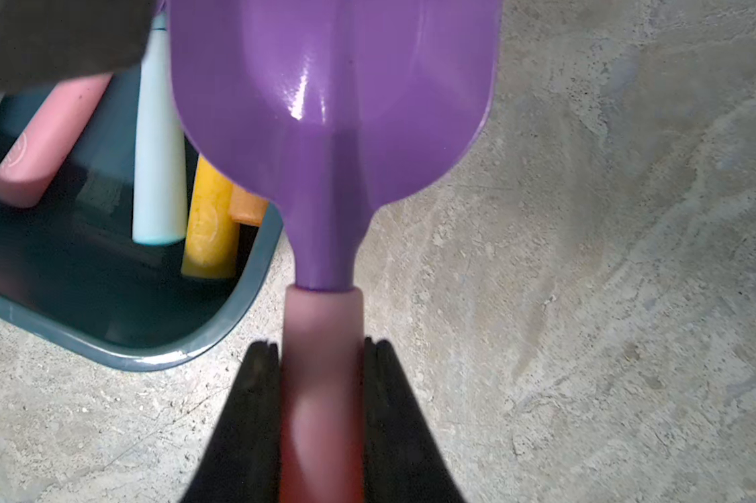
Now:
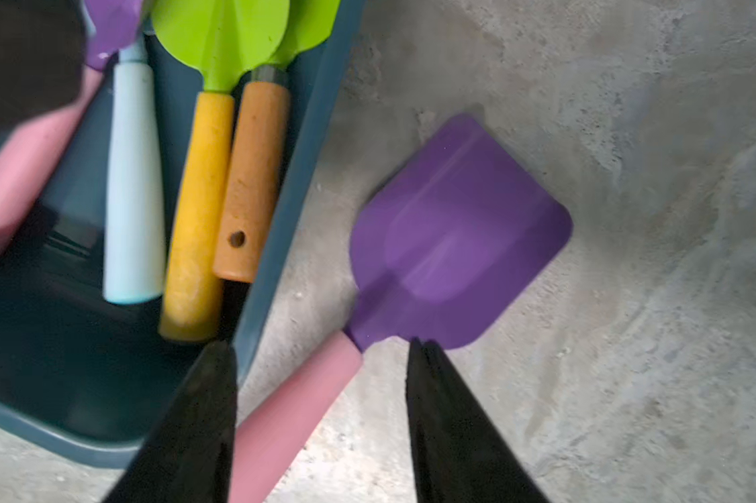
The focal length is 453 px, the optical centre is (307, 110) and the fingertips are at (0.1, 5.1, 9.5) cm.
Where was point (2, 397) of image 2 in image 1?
[43, 312]
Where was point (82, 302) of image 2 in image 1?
[112, 248]
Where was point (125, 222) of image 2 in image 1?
[153, 171]
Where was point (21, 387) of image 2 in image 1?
[60, 309]
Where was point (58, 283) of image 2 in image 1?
[89, 231]
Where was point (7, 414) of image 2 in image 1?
[48, 327]
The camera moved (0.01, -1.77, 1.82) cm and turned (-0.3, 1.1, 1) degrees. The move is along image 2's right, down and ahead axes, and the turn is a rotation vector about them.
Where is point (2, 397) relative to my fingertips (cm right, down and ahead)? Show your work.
In image 1: (43, 312)
Lens distortion: small
Corrected for the turn = (43, 312) rotated by (0.3, -1.1, -1) degrees = (35, 316)
Parallax in y = 316 - 397 = -81 px
Pixels from centre = 316 - 110 = 206 px
Depth = (focal length · move down - pixels from centre · move ahead) / parallax = (453 · (-1.77) - 206 · 1.82) / (-81) = (-801.81 - 374.92) / (-81) = -1176.73 / (-81) = 14.5 cm
Right of the camera ≈ -9.8 cm
Down from the camera ≈ 8.6 cm
From the fingertips = (right, down, depth) - fingertips = (-9.8, 8.6, 14.5) - (0.1, 5.1, 9.5) = (-9.9, 3.5, 5.0) cm
Between the fingers? no
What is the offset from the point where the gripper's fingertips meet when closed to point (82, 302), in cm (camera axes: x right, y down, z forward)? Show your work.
In image 1: (112, 248)
Lens distortion: small
Corrected for the turn = (112, 248) rotated by (0.3, -1.1, -1) degrees = (104, 250)
Parallax in y = 250 - 302 = -52 px
Pixels from centre = 250 - 110 = 140 px
Depth = (focal length · move down - pixels from centre · move ahead) / parallax = (453 · (-1.77) - 140 · 1.82) / (-52) = (-801.81 - 254.8) / (-52) = -1056.61 / (-52) = 20.3 cm
Right of the camera ≈ -10.2 cm
Down from the camera ≈ 8.1 cm
From the fingertips = (right, down, depth) - fingertips = (-10.2, 8.1, 20.3) - (0.1, 5.1, 9.5) = (-10.3, 3.0, 10.8) cm
Between the fingers? no
